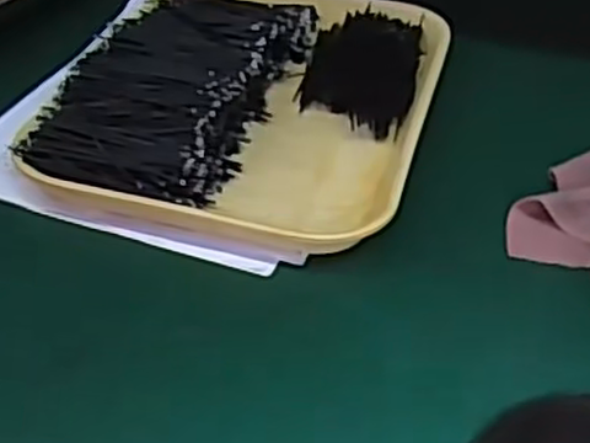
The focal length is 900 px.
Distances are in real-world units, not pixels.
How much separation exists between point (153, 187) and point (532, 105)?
12.03 inches

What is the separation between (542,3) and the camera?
4.500 ft

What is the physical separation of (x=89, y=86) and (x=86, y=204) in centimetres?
8.5

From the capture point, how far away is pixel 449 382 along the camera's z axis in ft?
1.355

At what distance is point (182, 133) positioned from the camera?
495mm

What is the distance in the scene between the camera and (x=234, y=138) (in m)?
0.552

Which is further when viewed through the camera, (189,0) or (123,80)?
(189,0)

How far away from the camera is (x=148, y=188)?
48.1 centimetres

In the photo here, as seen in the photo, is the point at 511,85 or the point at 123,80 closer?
the point at 123,80

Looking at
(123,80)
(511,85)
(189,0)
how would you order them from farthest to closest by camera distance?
1. (511,85)
2. (189,0)
3. (123,80)

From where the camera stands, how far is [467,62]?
2.649 feet

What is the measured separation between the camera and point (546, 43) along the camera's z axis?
4.540ft

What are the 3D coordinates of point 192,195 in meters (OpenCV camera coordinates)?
(-0.056, -0.015, 0.488)

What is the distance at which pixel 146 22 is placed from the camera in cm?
58.3

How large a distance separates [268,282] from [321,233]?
0.144ft

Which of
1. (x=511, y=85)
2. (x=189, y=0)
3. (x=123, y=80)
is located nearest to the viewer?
(x=123, y=80)

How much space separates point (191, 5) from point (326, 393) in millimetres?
321

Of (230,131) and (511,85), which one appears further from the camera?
(511,85)

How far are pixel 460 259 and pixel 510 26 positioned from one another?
3.220 feet

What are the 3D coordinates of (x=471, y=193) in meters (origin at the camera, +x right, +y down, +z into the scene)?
(0.100, -0.017, 0.528)

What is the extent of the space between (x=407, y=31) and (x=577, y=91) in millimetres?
136

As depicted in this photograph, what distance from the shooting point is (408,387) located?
41.1 centimetres

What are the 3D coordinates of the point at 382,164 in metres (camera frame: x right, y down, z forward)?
(0.051, -0.035, 0.538)
